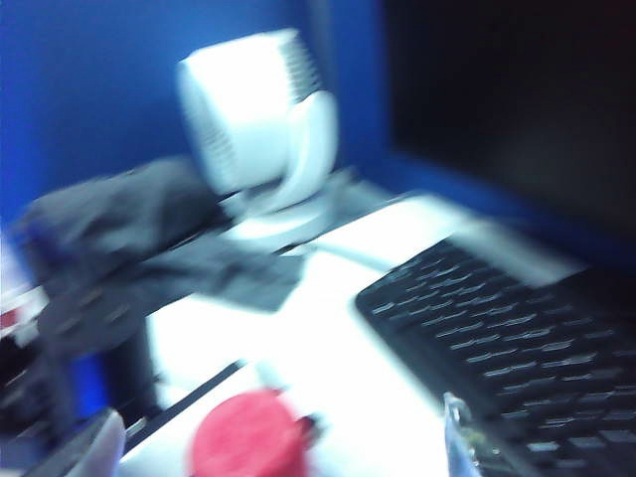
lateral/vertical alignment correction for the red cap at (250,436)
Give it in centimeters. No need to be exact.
1 cm left, then 3 cm down.

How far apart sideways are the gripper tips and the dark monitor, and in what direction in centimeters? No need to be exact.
15 cm right.

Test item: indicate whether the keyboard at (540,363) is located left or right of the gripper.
Right.

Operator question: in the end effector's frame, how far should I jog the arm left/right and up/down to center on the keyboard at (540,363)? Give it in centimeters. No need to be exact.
18 cm right, then 20 cm down.

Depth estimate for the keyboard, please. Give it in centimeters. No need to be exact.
37 cm.

